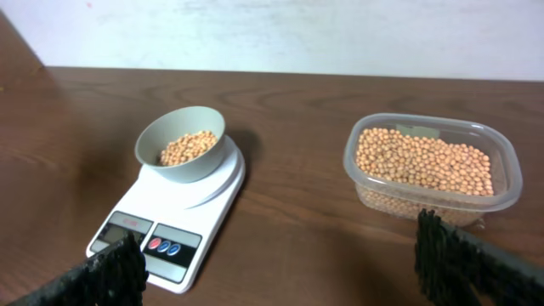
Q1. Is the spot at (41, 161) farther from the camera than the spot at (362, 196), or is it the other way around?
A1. spot at (41, 161)

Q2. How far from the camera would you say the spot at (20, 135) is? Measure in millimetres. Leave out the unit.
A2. 597

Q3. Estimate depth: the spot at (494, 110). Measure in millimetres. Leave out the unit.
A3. 420

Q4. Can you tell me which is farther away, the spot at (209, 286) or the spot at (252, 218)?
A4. spot at (252, 218)

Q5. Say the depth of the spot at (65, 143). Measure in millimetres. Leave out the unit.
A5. 546

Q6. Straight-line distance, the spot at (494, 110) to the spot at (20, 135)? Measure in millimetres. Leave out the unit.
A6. 907

